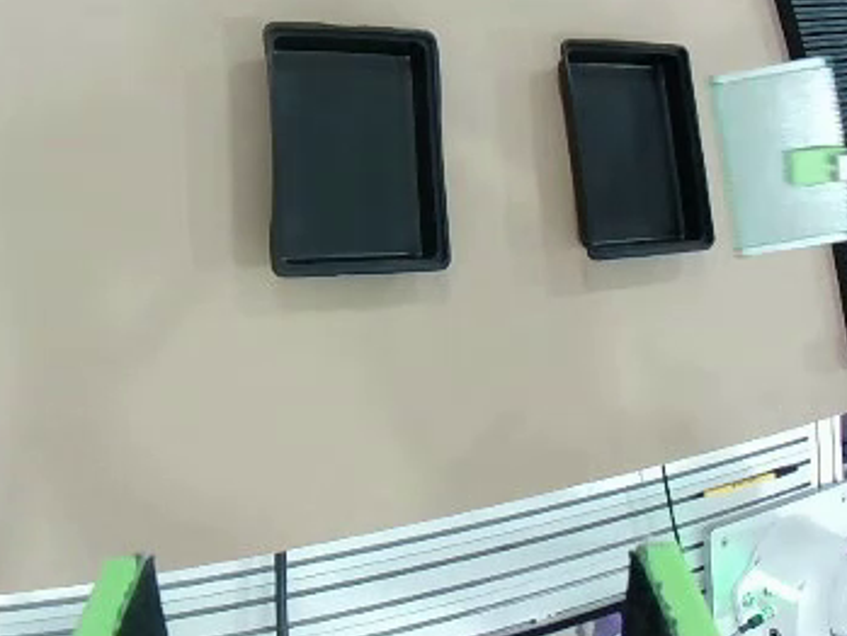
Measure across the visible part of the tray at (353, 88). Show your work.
Real size ≈ 13.0 cm
Edges: (273, 151), (440, 147)
Apparent size = √((440 - 273)² + (151 - 147)²) = 167 px
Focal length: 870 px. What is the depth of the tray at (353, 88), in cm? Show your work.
Depth = focal length · real size / apparent size = 870 · 13.0 / 167 = 67.7 cm
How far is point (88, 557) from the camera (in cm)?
59.9
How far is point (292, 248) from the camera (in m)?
0.654
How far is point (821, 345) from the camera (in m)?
0.836
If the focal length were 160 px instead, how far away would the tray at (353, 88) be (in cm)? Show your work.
Depth = focal length · real size / apparent size = 160 · 13.0 / 167 = 12.5 cm
